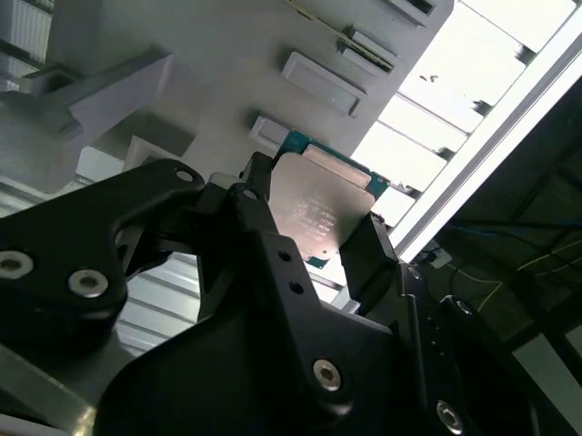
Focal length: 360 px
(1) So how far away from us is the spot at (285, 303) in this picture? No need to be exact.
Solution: 3 in
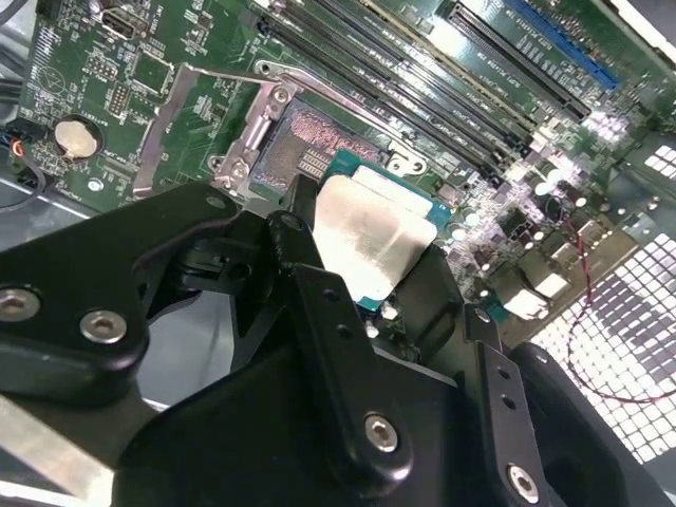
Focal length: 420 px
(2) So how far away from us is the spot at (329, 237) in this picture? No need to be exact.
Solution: 6 in
